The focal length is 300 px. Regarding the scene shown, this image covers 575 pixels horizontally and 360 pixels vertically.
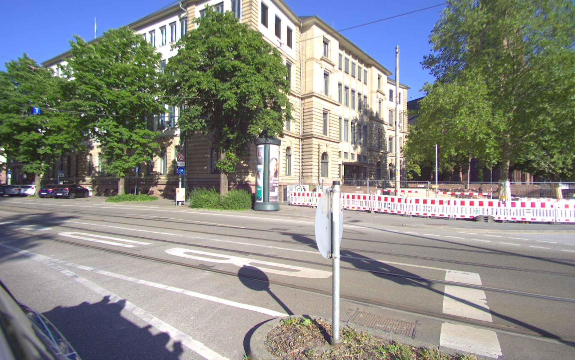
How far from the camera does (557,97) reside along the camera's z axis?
21609mm

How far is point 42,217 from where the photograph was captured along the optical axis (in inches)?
545

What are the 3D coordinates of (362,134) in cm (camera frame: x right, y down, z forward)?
(1132, -610, 4247)

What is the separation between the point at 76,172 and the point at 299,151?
31582mm

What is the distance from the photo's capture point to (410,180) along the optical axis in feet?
246

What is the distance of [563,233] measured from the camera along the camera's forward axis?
433 inches

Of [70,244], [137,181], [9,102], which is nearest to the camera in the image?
[70,244]

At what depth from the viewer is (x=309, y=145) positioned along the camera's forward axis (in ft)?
107

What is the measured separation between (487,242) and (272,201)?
11.7 metres

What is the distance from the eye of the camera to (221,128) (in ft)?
63.2

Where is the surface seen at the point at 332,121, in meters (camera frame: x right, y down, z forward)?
(5.90, -6.69, 35.70)

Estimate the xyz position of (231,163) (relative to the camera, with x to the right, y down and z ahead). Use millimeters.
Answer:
(-3383, -1004, 19553)

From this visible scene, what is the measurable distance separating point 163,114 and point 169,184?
271 inches

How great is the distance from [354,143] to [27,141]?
123ft

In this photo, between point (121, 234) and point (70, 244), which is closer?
point (70, 244)

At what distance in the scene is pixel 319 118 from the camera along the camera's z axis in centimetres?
3356

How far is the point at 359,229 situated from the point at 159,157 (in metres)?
27.1

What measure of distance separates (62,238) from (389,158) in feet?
163

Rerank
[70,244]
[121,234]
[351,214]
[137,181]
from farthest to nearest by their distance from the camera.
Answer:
[137,181]
[351,214]
[121,234]
[70,244]

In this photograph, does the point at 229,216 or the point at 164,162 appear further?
the point at 164,162

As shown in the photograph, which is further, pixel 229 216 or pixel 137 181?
pixel 137 181

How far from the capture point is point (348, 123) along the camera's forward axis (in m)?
39.8

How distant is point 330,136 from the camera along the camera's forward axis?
35331 mm
